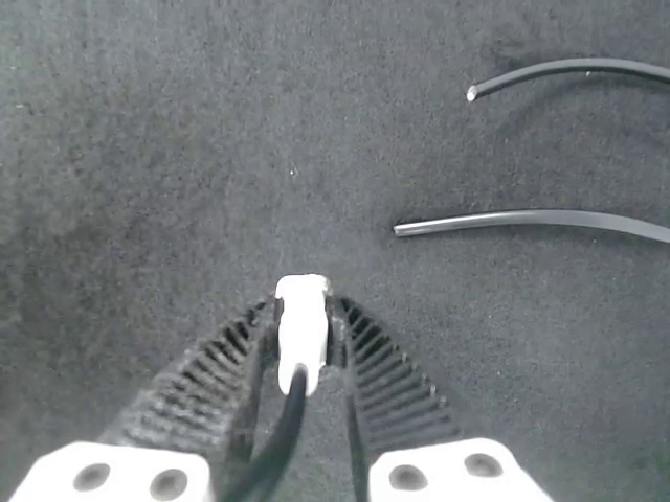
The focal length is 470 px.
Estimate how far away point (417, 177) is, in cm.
17.0
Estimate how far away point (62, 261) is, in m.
0.182
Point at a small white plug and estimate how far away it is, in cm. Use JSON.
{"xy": [302, 325], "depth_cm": 11.6}
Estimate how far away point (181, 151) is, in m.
0.173
